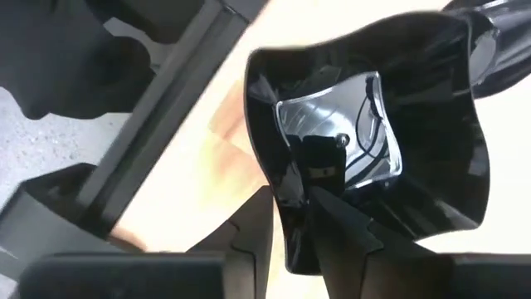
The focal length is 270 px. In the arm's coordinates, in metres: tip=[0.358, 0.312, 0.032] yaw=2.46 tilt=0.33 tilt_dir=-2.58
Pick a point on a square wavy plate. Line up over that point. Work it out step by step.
Square wavy plate: pixel (373, 134)
Spot straight below the gripper: (283, 190)
Gap right in the image ≈ 0.034 m
Gap up in the image ≈ 0.026 m
Image right, in the arm's axes = (cos(yaw), sin(yaw)) = (cos(2.46), sin(2.46)) = (-0.777, 0.630)
Image up, in the arm's axes = (-sin(yaw), cos(yaw)) = (-0.630, -0.777)
Move = gap right × image right + gap up × image up = 0.034 × (-0.777, 0.630) + 0.026 × (-0.630, -0.777) = (-0.043, 0.001) m
Target = tip + move = (0.358, 0.312) + (-0.043, 0.001) = (0.315, 0.313) m
Length of the move = √((-0.043)² + 0.001²) = 0.043 m
Already lined up (within 0.02 m)? 0.043 ≥ 0.02, so no
